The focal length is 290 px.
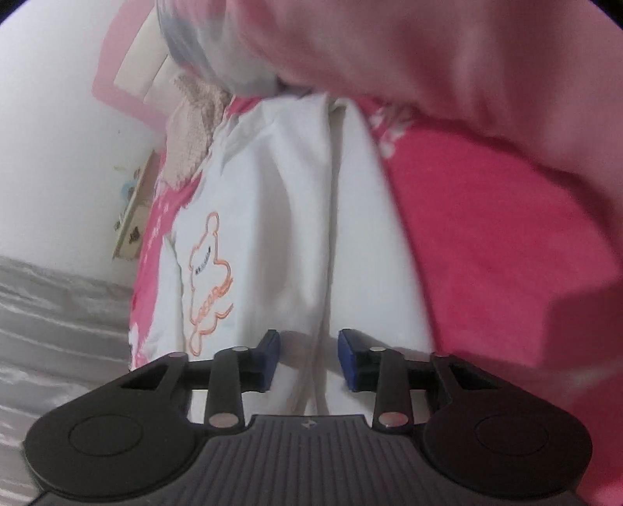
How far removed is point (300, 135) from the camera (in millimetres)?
247

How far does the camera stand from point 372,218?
7.04 inches

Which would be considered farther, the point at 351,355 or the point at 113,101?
the point at 113,101

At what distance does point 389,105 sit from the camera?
0.201 metres

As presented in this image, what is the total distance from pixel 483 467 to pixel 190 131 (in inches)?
29.42

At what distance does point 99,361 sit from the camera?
1150mm

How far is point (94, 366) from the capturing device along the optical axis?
3.643ft

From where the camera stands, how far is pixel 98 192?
53.13 inches

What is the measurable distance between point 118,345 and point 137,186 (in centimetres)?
80.6

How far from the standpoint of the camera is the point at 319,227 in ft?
0.617

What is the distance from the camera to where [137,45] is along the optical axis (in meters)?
0.788

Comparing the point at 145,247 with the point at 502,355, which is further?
the point at 145,247

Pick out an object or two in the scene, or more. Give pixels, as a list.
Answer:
- sweatshirt [273, 218]

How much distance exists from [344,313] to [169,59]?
1.285 m

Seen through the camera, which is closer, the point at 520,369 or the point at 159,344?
the point at 520,369

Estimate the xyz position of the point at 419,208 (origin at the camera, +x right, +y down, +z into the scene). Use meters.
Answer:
(0.065, -0.036, 0.166)

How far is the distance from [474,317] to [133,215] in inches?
56.07

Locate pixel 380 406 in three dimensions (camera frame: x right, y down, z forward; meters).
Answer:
(0.016, 0.032, 0.062)
